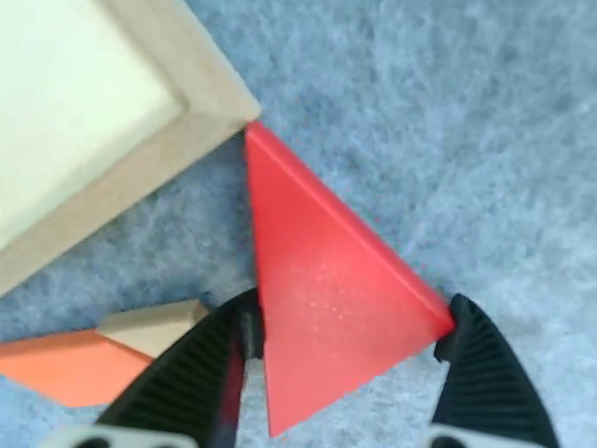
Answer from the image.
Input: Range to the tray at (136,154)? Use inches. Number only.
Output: 3.9
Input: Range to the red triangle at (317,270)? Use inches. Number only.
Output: 4.0
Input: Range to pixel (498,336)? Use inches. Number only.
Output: 3.9
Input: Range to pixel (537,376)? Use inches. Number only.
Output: 4.9
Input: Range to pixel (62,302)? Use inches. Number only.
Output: 5.3
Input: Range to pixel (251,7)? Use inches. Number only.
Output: 3.5
